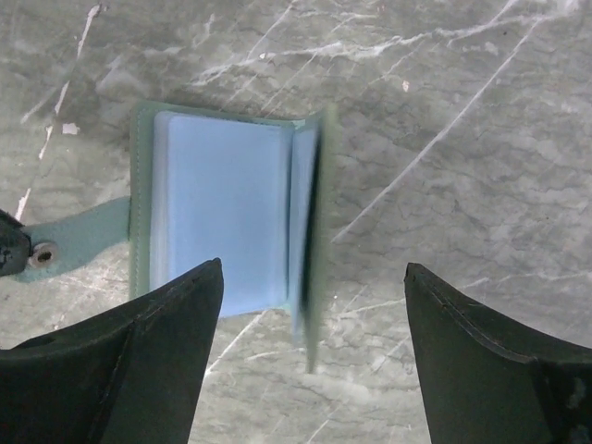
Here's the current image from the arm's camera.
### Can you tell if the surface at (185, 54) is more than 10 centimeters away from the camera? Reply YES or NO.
YES.

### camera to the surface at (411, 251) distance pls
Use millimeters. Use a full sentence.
The surface at (411, 251) sits 231 millimeters from the camera.

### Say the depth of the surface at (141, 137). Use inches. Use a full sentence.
The surface at (141, 137) is at a depth of 8.5 inches.

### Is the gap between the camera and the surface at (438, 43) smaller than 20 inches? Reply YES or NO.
YES.

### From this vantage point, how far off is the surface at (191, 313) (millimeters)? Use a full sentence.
The estimated depth of the surface at (191, 313) from the camera is 117 millimeters.

